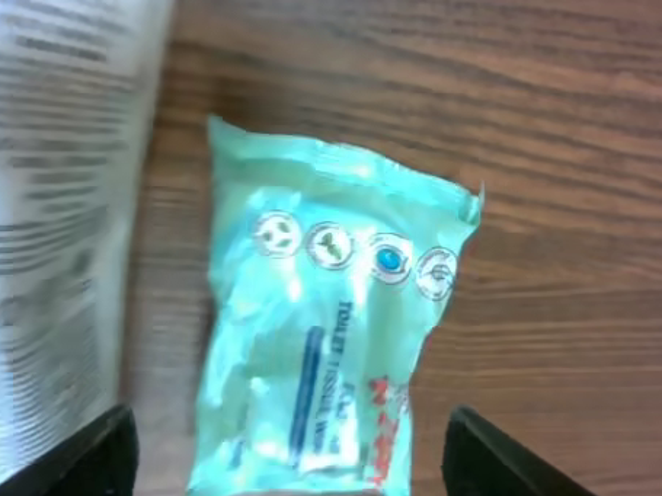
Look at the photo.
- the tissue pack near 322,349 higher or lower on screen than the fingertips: higher
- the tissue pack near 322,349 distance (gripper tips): 1.6 inches
